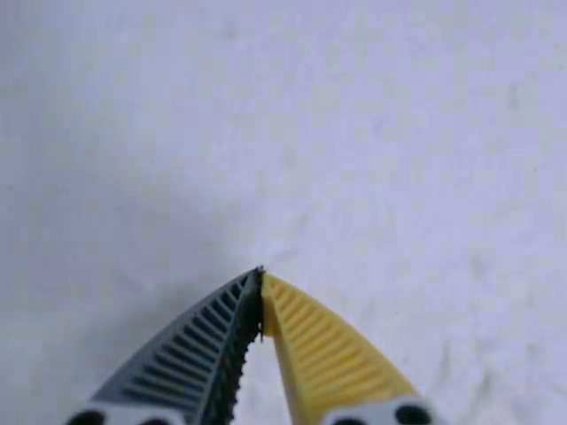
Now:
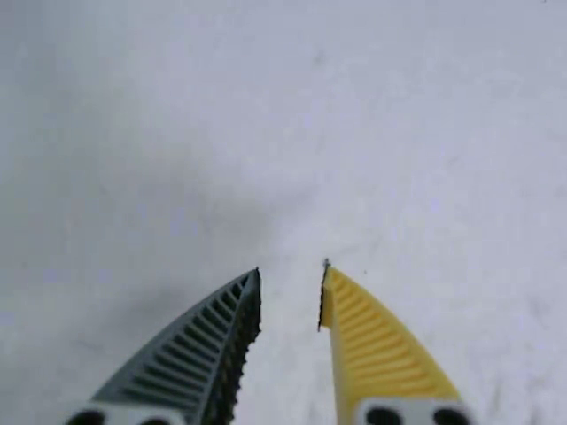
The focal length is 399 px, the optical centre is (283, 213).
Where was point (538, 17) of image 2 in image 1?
out of view
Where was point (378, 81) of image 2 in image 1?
[298, 56]
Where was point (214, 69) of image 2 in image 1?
[124, 57]
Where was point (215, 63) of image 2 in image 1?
[125, 51]
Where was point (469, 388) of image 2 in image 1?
[416, 359]
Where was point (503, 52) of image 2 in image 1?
[425, 15]
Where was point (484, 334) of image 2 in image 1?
[427, 302]
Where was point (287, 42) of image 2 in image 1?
[199, 24]
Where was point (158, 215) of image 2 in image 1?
[75, 212]
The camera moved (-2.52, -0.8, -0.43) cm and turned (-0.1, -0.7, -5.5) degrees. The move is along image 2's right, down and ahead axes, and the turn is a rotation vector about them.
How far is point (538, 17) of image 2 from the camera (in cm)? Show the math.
Match in image 1: out of view, so can't triangulate
Depth by eye ≈ 17.9 cm
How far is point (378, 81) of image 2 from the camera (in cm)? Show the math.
Match in image 1: (298, 56)
Lens distortion: small
Corrected for the turn = (298, 56) rotated by (0.1, 0.7, 5.5) degrees = (318, 57)
Disparity in x = 318 - 378 = -60 px
Pixels from centre = 318 - 283 = 35 px
Depth = (focal length * move right - pixels from centre * move ahead) / disparity = (399 * (-2.52) - 35 * (-0.43)) / (-60) = (-1005.48 - (-15.05)) / (-60) = -990.43 / (-60) = 16.5 cm
